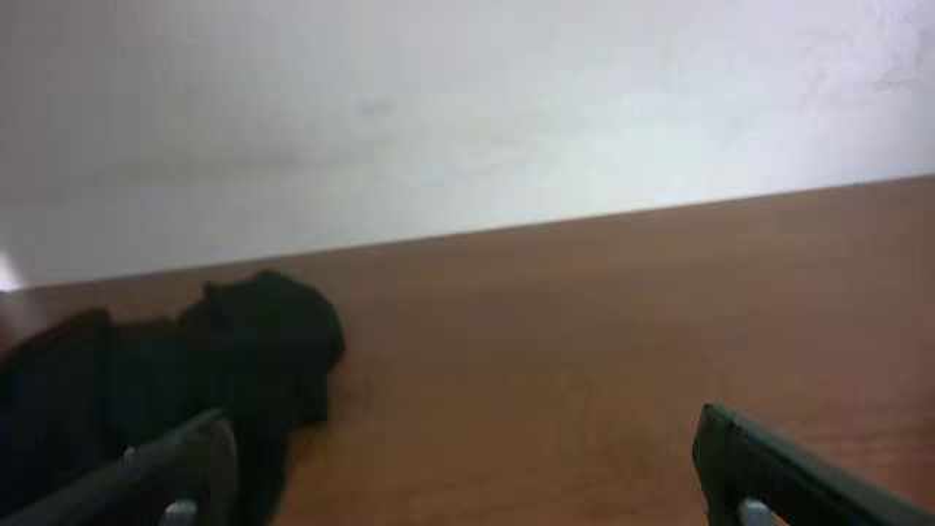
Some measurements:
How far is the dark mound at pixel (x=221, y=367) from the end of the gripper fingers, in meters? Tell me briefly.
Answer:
0.274 metres, roughly.
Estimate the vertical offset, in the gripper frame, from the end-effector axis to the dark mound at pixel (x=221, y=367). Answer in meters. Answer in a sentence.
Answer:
It's 0.127 metres down in the gripper's frame.
